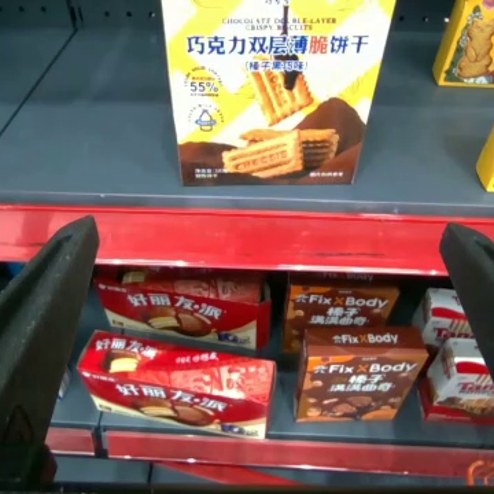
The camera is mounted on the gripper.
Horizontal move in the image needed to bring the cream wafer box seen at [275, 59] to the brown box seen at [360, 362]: right.
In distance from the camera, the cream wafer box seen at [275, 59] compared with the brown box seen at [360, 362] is closer.
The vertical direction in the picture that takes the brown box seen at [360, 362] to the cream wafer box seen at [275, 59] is up.
